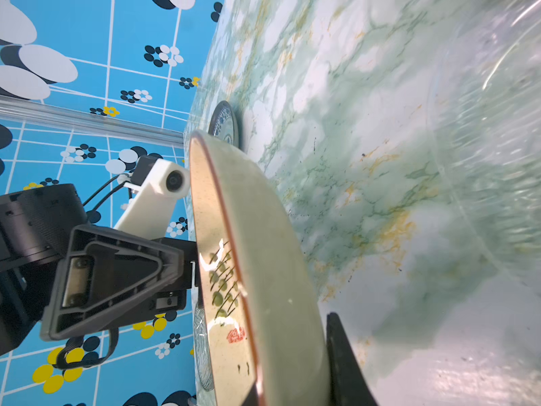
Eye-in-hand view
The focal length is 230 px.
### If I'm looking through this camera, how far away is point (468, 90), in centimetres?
8.5 centimetres

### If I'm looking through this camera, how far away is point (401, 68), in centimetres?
11.2 centimetres

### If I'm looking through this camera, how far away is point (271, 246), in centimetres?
6.9 centimetres

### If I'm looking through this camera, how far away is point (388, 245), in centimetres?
12.2 centimetres

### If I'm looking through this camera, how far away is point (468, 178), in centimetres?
8.6 centimetres

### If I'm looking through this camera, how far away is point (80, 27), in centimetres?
54.8 centimetres

